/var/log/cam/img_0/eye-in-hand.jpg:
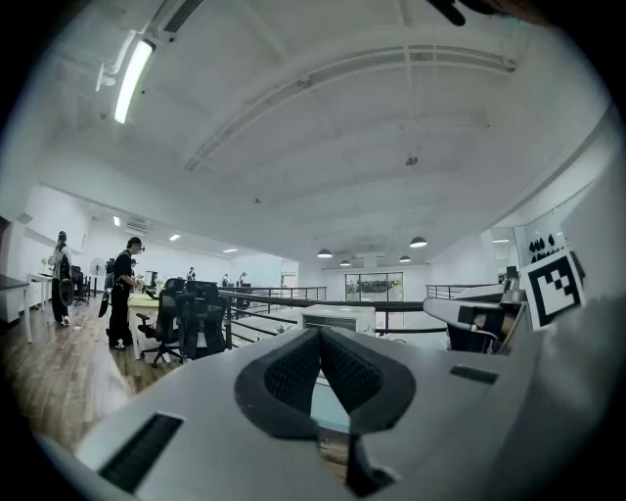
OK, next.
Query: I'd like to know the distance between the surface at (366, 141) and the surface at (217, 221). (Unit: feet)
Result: 10.9 feet
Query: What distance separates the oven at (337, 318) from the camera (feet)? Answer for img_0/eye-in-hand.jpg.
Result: 2.4 feet
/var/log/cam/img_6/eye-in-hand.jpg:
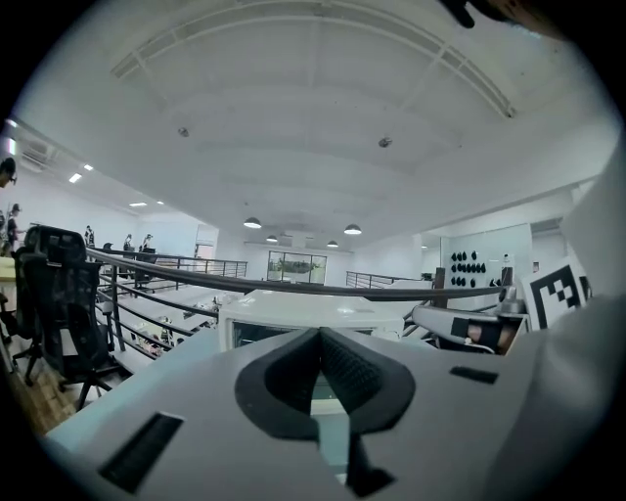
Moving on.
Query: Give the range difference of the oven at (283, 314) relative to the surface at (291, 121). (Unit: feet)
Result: -5.5 feet
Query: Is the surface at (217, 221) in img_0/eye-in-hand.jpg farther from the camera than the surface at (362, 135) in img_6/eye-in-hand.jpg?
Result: yes
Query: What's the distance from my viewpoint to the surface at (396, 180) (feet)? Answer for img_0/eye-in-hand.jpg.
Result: 9.4 feet
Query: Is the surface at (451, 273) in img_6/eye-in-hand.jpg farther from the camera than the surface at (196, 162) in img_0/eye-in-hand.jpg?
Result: yes
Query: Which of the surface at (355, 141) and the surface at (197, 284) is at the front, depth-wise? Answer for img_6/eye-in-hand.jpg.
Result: the surface at (197, 284)
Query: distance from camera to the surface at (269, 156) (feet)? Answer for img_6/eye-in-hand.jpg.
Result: 9.0 feet
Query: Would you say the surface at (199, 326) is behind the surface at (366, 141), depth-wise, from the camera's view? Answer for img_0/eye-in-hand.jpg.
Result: no
